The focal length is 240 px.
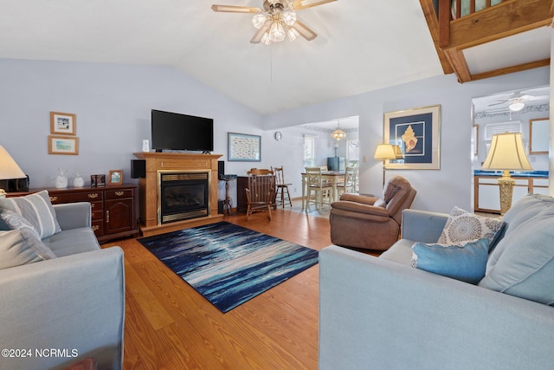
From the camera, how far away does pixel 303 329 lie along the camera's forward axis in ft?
5.03

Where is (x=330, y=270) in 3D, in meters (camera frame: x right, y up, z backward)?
(0.23, -0.37, -1.02)

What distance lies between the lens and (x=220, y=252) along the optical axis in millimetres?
2857

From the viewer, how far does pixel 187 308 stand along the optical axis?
177cm

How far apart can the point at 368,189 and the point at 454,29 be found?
249cm

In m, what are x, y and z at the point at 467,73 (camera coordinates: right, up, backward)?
(2.39, 1.41, -2.98)

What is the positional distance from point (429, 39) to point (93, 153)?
4.84 metres

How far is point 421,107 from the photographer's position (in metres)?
3.58

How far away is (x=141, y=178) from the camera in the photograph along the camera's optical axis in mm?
3799

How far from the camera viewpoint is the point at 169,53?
368cm

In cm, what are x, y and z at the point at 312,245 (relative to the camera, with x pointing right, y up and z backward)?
(47, -79, -310)

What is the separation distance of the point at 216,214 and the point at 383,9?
12.7 ft

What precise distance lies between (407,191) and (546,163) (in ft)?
15.1

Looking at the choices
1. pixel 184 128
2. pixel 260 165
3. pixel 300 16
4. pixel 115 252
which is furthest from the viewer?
pixel 260 165

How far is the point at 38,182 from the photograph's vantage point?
10.5 feet

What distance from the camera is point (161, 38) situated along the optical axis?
3.18 meters

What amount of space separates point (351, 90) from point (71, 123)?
4.40m

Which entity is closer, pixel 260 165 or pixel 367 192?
pixel 367 192

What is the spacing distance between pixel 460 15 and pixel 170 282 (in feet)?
12.1

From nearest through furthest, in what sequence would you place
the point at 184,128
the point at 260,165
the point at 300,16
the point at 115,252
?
the point at 115,252 < the point at 300,16 < the point at 184,128 < the point at 260,165

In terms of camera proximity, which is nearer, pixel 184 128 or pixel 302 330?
pixel 302 330

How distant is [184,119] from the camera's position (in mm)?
4121

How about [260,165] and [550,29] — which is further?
[260,165]
